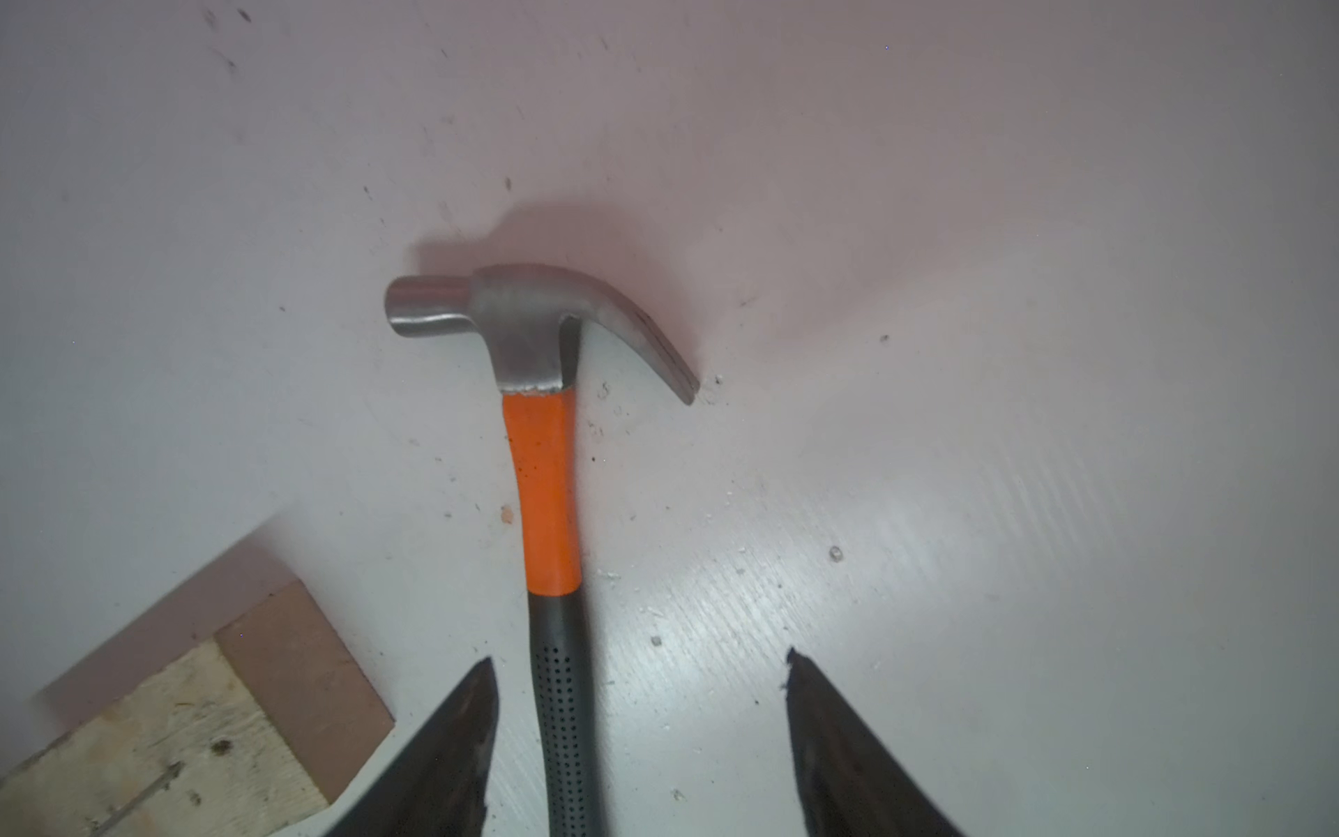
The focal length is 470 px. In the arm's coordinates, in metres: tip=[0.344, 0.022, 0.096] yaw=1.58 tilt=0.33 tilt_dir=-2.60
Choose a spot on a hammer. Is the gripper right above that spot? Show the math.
Hammer: at (544, 493)
Where the gripper would land: (689, 519)
Gap right in the image: about -0.053 m
Gap up in the image: about 0.010 m
Image right, in the arm's axes = (cos(yaw), sin(yaw)) = (cos(1.58), sin(1.58)) = (-0.009, 1.000)
Image up, in the arm's axes = (-sin(yaw), cos(yaw)) = (-1.000, -0.009)
Move = gap right * image right + gap up * image up = -0.053 * (-0.009, 1.000) + 0.010 * (-1.000, -0.009) = (-0.010, -0.053) m
Goal = tip + move = (0.344, 0.022) + (-0.010, -0.053) = (0.334, -0.031) m
Distance to move = sqrt((-0.010)^2 + (-0.053)^2) = 0.054 m
Lined up (within 0.02 m)? 0.054 >= 0.02, so no
